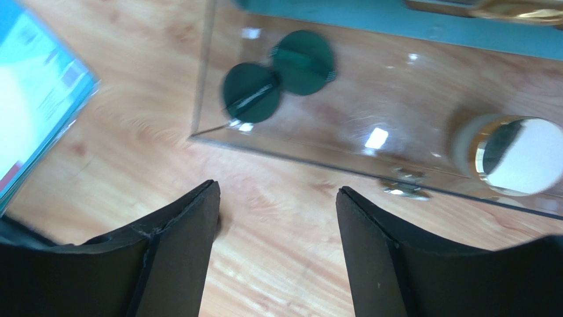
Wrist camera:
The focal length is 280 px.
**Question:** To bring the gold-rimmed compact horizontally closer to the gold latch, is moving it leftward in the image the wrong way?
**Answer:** no

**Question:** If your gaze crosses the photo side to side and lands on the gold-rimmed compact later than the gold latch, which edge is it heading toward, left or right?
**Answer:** right

